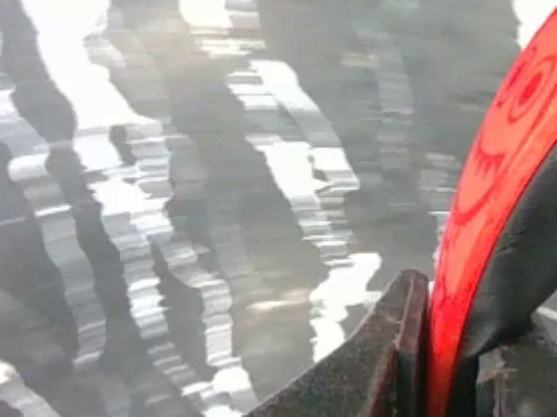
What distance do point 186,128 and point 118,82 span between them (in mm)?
20

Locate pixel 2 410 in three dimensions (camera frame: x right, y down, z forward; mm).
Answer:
(-82, 62, 299)

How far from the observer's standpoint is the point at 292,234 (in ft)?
0.74

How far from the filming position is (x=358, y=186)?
213 mm

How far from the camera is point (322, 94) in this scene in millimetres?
207

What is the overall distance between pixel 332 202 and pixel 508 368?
12.6 cm

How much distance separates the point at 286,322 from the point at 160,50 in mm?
76

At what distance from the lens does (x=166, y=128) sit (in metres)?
0.23

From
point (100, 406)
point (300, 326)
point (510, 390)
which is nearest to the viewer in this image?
point (510, 390)

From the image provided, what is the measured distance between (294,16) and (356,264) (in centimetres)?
6.3

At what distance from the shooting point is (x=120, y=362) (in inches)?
10.62

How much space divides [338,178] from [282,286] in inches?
1.43

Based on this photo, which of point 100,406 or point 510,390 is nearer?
point 510,390

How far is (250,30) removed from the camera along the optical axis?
20.9cm

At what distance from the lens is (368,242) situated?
0.22m

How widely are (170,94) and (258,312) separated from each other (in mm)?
61

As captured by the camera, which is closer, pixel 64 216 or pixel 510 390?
pixel 510 390

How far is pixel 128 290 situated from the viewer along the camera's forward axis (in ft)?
0.84

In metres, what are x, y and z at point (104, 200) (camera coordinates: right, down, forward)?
(-0.044, -0.002, 0.248)

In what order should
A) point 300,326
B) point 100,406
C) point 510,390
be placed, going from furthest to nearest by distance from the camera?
point 100,406, point 300,326, point 510,390

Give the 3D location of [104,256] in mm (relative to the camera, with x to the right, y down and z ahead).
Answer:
(-45, 13, 256)

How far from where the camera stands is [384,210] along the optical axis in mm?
212
